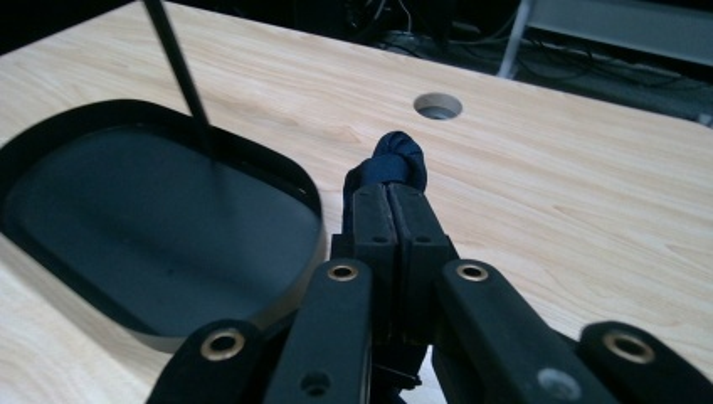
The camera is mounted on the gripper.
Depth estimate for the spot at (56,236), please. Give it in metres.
The spot at (56,236) lies at roughly 0.274 metres from the camera.
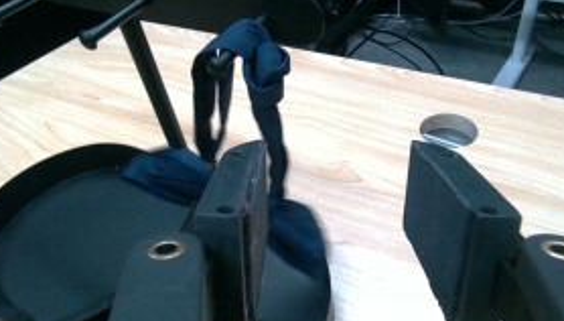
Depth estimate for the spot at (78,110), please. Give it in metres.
The spot at (78,110) lies at roughly 0.506 metres from the camera.
